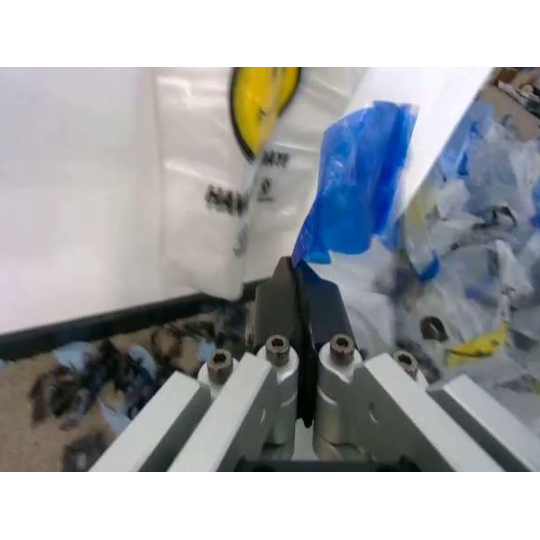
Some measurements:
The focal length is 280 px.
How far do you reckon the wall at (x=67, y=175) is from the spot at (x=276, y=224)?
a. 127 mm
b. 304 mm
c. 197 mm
b.
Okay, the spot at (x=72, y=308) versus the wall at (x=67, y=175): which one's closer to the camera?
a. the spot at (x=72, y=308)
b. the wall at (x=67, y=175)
b.
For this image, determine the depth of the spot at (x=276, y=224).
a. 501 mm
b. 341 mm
a.
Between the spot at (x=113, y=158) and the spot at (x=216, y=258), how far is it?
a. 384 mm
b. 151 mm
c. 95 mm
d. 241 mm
b.
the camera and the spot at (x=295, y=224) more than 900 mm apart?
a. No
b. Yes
a.
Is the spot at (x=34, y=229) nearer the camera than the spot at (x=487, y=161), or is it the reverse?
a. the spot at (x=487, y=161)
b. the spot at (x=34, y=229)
b.
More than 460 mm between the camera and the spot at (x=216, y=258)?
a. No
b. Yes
a.
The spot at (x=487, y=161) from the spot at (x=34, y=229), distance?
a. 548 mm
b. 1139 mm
b.
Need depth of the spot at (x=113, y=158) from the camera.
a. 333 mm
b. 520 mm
a.
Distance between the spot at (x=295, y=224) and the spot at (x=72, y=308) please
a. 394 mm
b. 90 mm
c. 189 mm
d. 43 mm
a.
